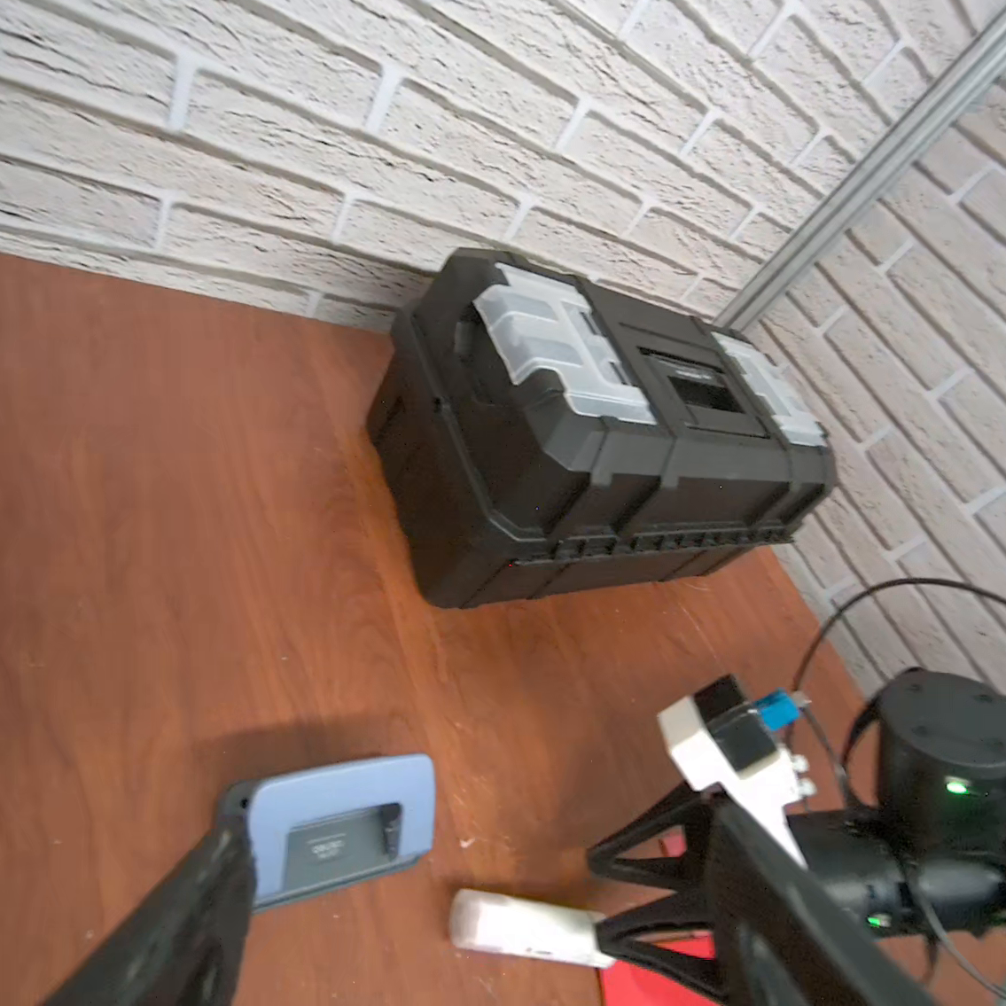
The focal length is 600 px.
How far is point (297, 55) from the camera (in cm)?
43.3
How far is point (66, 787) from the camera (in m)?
0.29
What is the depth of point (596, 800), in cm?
43.2
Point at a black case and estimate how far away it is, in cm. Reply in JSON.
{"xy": [545, 502], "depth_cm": 36.4}
